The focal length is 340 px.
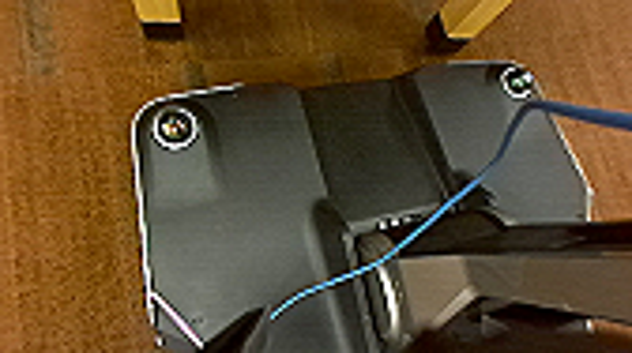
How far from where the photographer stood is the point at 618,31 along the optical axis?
3.564 ft

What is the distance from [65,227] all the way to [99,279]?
0.389 feet

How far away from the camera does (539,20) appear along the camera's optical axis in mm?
1029

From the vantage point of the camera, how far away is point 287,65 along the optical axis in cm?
81.1

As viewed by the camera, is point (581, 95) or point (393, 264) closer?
point (393, 264)

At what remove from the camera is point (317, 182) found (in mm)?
458

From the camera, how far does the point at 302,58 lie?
82.4 cm

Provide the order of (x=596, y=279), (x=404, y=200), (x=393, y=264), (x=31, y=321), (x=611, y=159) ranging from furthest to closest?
1. (x=611, y=159)
2. (x=31, y=321)
3. (x=404, y=200)
4. (x=393, y=264)
5. (x=596, y=279)

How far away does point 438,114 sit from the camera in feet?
1.740

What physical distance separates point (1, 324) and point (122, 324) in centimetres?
19.2

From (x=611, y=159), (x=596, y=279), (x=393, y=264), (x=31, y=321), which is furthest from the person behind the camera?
(x=611, y=159)

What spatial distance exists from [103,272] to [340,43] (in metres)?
0.724

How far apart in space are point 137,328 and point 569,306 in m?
0.676

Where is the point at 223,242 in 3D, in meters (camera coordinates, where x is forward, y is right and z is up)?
(0.410, -0.111, -0.079)

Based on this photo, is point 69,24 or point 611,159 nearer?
point 69,24

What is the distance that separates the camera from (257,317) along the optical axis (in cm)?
12.0

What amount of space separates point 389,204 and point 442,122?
0.540ft

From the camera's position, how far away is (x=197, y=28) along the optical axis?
779mm

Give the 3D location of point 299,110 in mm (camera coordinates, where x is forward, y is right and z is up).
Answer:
(483, -24, 94)

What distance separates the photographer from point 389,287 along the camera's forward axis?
1.107 ft

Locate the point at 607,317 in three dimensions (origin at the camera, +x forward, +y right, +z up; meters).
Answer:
(0.176, 0.151, -0.073)

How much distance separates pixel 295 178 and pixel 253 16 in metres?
0.546

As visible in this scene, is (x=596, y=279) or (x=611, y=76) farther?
(x=611, y=76)
